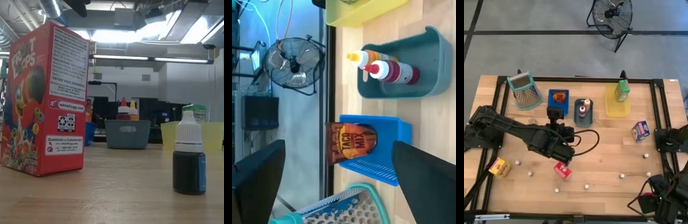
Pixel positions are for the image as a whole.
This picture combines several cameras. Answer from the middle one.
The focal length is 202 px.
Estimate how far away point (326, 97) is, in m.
0.564
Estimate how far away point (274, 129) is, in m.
3.044
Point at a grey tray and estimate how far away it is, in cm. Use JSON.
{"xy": [432, 62], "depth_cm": 33.1}
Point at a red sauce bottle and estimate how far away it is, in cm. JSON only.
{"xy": [395, 71], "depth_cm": 31.2}
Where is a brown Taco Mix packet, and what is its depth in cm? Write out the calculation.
Pixel: (351, 142)
Edges: (351, 123), (351, 158)
Apparent size = 158 − 123 = 35 px
Actual size ≈ 7.0 cm
Depth = focal length × actual size ÷ apparent size = 202 × 7.0 ÷ 35 = 40.4 cm
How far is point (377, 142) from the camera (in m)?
0.428
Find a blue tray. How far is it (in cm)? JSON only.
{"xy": [379, 149], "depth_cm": 42.3}
